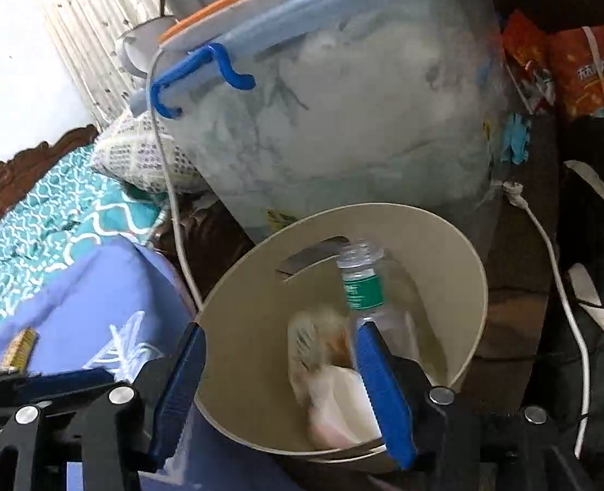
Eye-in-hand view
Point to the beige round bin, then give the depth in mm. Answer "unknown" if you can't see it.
(442, 250), 224 millimetres
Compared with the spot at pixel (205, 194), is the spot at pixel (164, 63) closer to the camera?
yes
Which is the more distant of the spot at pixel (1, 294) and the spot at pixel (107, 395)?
the spot at pixel (1, 294)
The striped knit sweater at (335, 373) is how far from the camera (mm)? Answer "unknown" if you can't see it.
unknown
